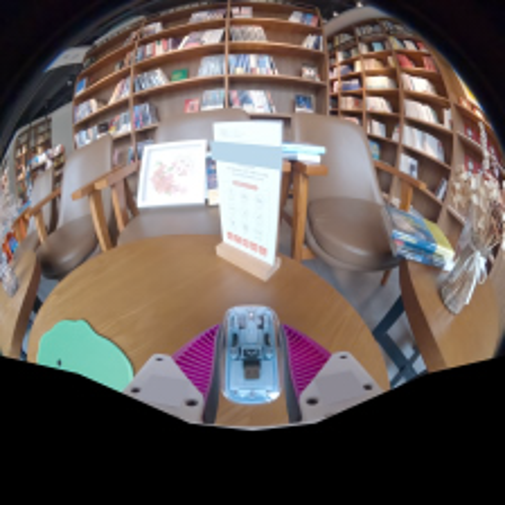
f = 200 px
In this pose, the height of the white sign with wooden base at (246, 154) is 8 inches.
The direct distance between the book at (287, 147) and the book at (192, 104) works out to 62 inches.
